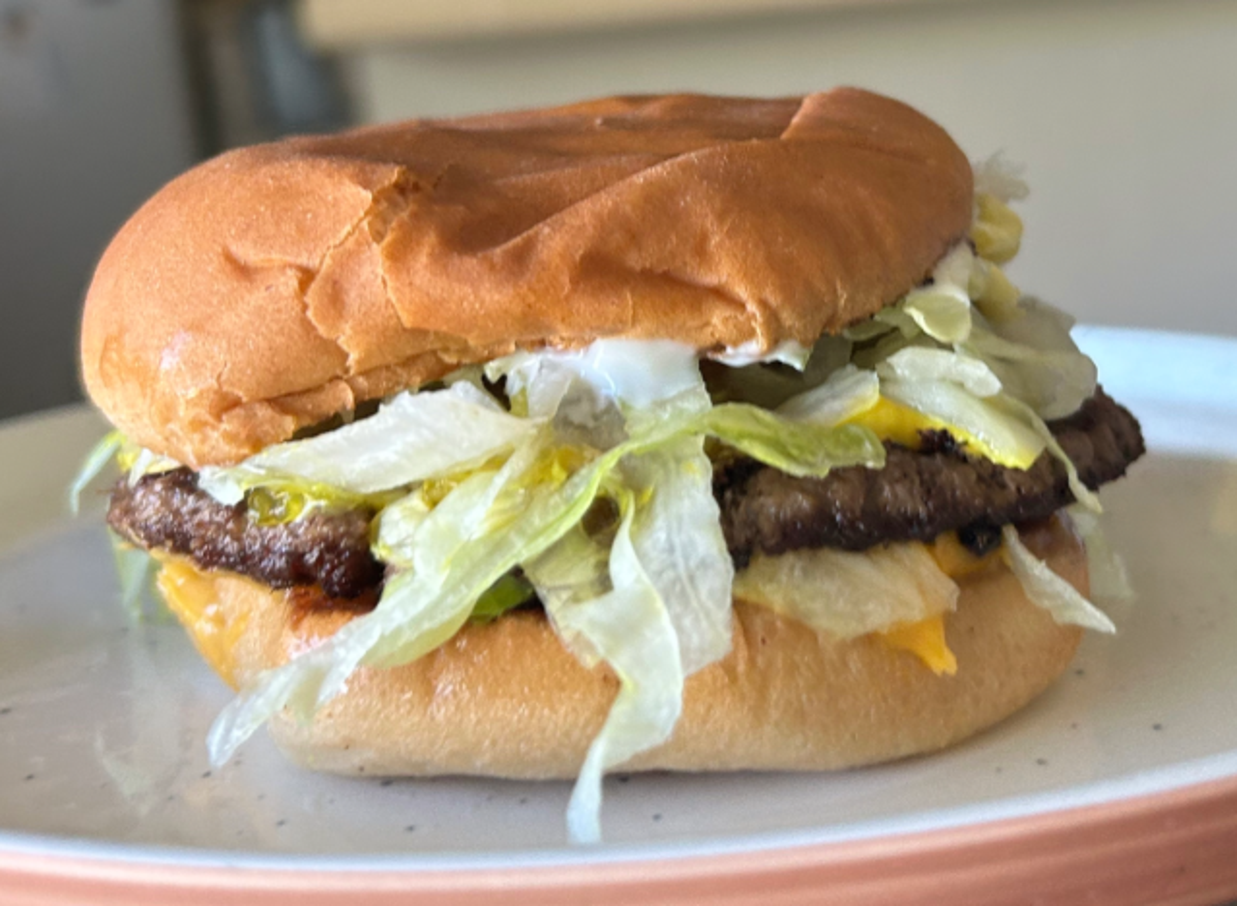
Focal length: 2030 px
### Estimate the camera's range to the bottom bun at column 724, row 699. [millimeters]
224

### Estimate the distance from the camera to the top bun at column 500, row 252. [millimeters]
217

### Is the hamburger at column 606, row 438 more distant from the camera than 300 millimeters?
No

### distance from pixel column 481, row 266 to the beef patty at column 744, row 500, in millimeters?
39

